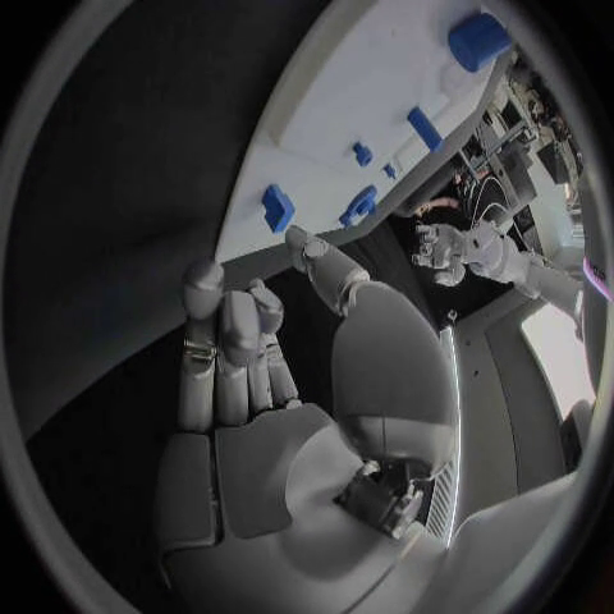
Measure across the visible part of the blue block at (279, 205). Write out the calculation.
Actual span: about 2.0 cm
Opposite edges: (265, 215), (289, 200)
Span in pixels = sqrt((289 - 265)^2 + (215 - 200)^2) = 28 px
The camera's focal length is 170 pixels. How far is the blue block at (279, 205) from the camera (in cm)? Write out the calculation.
Distance = focal length * actual span / span in pixels = 170 * 2.0 / 28 = 12.1 cm
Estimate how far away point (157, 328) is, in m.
0.169
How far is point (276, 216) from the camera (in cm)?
12.0
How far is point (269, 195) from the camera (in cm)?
11.9
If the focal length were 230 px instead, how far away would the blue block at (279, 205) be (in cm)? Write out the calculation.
Distance = focal length * actual span / span in pixels = 230 * 2.0 / 28 = 16.4 cm
